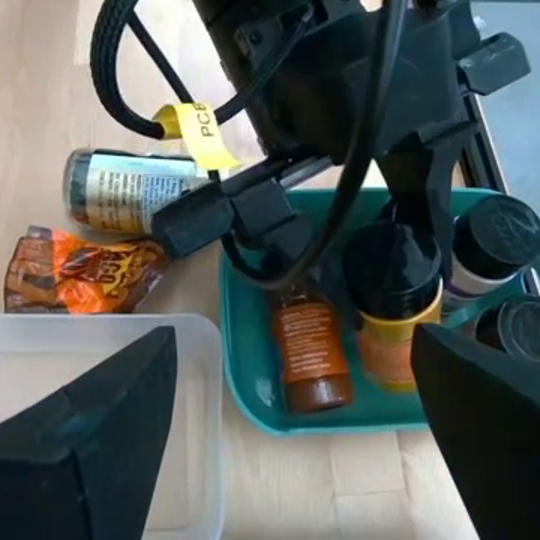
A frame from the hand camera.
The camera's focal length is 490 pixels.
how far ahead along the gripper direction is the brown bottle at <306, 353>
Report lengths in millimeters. About 173 millimeters.
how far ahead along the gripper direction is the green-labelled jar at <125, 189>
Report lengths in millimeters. About 230 millimeters.
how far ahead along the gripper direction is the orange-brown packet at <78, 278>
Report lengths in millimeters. About 220 millimeters.
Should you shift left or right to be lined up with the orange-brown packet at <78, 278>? Left.
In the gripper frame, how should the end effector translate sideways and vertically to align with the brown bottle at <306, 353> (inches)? Right by 1.2 inches, then down by 4.0 inches.
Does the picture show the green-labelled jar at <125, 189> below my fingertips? No.
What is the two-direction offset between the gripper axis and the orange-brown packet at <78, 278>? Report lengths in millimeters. Left by 124 millimeters, then down by 70 millimeters.
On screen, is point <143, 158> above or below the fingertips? Above.
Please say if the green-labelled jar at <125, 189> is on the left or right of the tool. Left.
